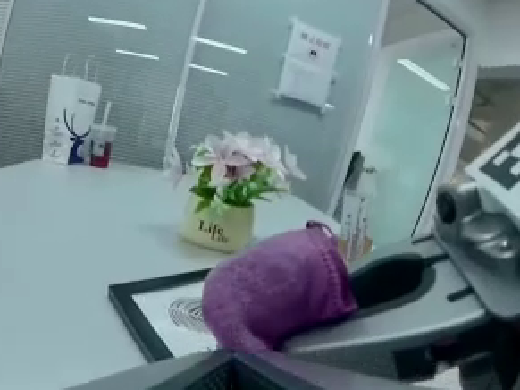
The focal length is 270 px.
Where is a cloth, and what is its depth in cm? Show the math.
Location: (288, 285)
Edge pixels: (207, 325), (342, 260)
Span in the image = √((342 − 207)² + (325 − 260)²) = 150 px
Physical span ≈ 7.7 cm
Distance from the camera = focal length × physical span / span in the image = 270 × 7.7 / 150 = 13.9 cm
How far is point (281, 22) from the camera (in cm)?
138.6
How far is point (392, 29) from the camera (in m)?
1.598
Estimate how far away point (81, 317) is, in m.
0.217
